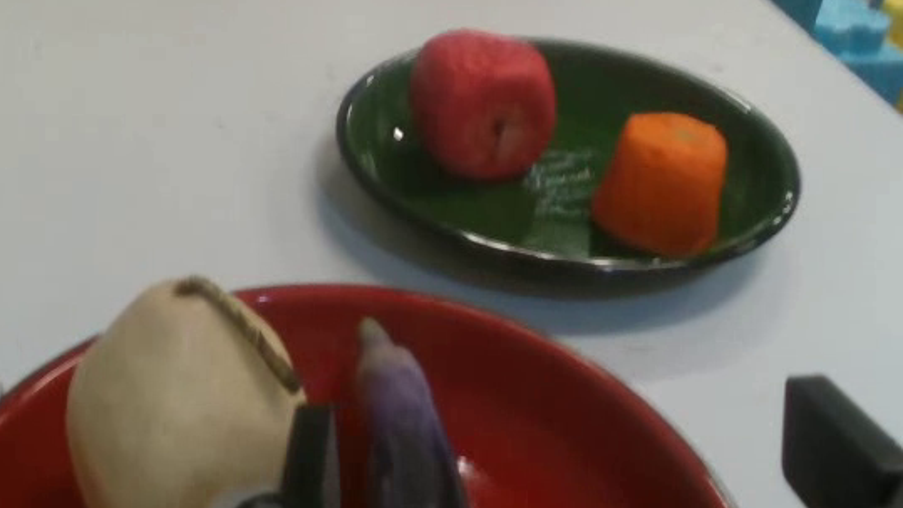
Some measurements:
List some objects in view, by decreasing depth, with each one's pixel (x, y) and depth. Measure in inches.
- green oval plate: [540, 218]; 19.1 in
- red apple: [483, 106]; 18.9 in
- orange plastic block: [662, 186]; 17.7 in

